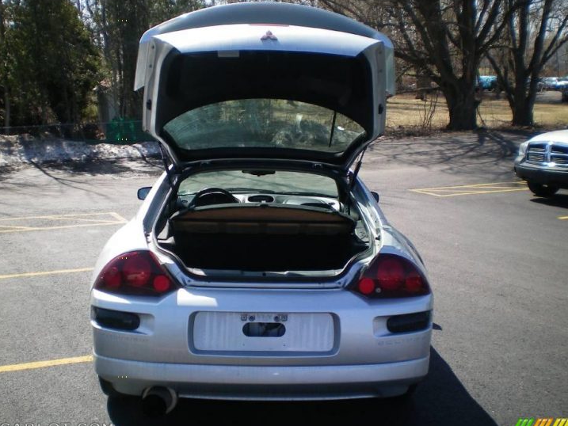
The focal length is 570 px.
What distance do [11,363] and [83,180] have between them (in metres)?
10.6

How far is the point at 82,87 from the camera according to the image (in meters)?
20.8

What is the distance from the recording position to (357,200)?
3996mm

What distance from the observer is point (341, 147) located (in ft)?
14.8

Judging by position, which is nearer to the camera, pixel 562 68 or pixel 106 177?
pixel 106 177

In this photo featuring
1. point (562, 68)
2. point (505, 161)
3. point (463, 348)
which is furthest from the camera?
point (562, 68)

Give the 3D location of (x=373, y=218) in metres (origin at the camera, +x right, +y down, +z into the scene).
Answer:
(0.57, 0.03, 3.63)

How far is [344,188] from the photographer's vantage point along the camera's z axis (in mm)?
4188

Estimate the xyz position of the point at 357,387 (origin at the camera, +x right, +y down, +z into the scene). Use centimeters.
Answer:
(37, 87, 285)

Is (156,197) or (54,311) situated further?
(54,311)

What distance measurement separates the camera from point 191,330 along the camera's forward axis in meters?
2.80

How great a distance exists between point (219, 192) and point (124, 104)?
17.8 m

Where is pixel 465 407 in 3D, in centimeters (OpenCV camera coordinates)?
(109, 116, 343)

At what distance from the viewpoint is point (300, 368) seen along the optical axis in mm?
2800

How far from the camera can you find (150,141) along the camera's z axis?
63.8 ft

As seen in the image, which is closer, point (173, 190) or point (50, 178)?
point (173, 190)

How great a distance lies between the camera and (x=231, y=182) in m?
5.18

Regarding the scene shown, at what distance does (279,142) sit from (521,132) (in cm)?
2097

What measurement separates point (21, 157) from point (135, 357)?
52.0 ft

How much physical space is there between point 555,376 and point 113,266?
2984 mm

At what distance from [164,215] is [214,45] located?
3.79ft

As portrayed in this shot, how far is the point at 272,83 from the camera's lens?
14.0 feet

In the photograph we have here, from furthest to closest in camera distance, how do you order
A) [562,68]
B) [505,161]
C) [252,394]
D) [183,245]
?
[562,68] > [505,161] > [183,245] > [252,394]
